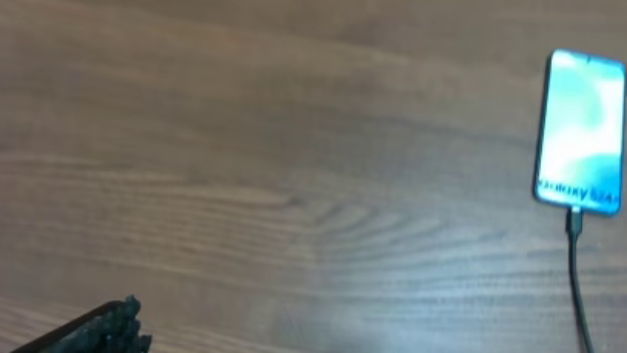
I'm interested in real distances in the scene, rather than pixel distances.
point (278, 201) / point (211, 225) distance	0.058 meters.
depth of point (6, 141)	0.480 meters.
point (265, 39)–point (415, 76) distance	0.152 meters.
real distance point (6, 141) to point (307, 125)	0.266 meters.
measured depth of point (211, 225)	0.436 meters.
